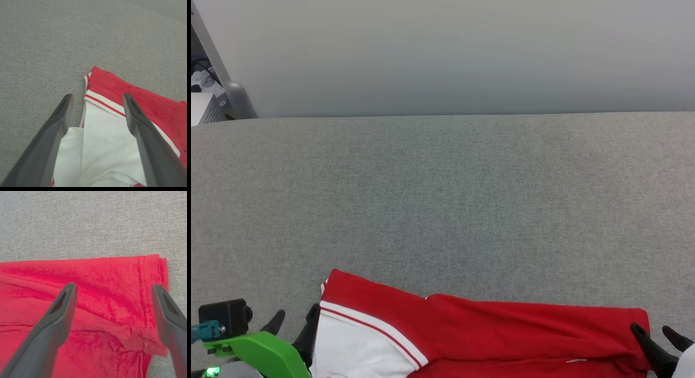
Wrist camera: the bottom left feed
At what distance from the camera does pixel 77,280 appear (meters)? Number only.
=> 0.177
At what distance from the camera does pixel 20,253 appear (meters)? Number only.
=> 0.230
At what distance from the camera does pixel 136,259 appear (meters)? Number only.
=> 0.156
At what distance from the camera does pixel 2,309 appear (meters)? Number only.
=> 0.212
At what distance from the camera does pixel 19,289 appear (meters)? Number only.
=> 0.208
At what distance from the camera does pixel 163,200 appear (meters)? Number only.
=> 0.173
